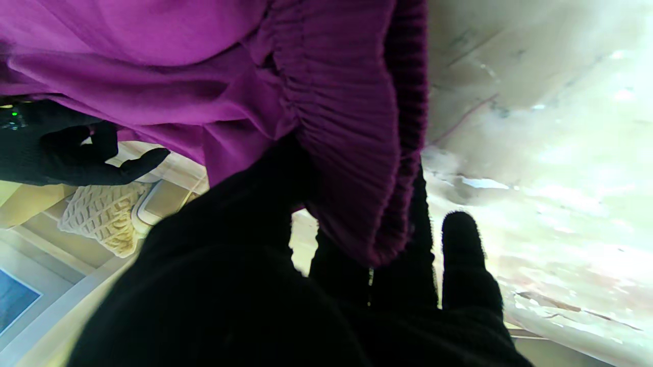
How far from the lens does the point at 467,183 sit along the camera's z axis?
0.469 feet

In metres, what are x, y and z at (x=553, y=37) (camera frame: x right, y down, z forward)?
(0.055, -0.035, 0.067)

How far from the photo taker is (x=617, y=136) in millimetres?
83

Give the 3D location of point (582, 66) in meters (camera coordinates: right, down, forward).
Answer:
(0.065, -0.029, 0.070)

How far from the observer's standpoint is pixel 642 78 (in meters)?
0.067

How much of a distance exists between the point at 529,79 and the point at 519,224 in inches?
4.11

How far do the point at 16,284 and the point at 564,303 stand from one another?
0.852 m

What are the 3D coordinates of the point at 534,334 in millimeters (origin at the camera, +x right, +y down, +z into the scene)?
(287, 216, 385)

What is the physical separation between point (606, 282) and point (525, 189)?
11.2 centimetres

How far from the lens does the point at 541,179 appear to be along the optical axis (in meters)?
0.115

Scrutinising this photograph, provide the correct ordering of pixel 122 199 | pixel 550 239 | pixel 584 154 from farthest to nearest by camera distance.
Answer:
pixel 122 199
pixel 550 239
pixel 584 154

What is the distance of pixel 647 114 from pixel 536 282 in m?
0.195

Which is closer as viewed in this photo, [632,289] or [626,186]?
[626,186]

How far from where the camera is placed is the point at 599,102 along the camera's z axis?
0.077m

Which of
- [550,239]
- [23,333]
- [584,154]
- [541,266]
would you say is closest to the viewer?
[584,154]

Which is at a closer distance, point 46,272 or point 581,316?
point 581,316

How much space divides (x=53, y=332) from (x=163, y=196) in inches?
12.26

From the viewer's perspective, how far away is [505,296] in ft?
0.984

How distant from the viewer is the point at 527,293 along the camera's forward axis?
0.822 feet

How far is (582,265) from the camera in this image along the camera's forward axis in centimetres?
16.5

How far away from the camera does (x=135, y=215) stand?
0.645m

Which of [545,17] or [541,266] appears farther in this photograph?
[541,266]
